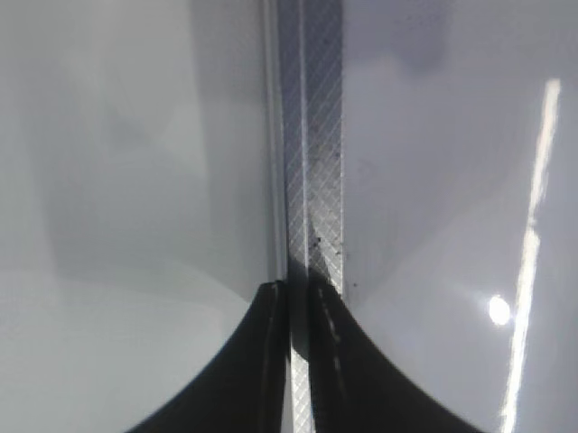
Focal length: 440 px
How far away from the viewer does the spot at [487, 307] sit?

about 12 centimetres

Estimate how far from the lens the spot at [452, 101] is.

about 10 centimetres

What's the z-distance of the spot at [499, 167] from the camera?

about 11 centimetres

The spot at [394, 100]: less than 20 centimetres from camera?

yes

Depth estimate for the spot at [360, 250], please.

about 11 centimetres

